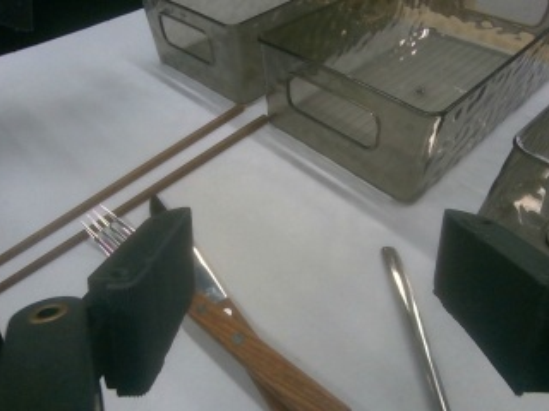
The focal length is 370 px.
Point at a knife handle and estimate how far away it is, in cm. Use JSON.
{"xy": [301, 391], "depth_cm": 16.3}
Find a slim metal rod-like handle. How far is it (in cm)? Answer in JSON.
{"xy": [392, 257], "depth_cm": 23.1}
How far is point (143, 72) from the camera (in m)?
0.41
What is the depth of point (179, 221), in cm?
8.8
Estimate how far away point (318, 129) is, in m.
0.28
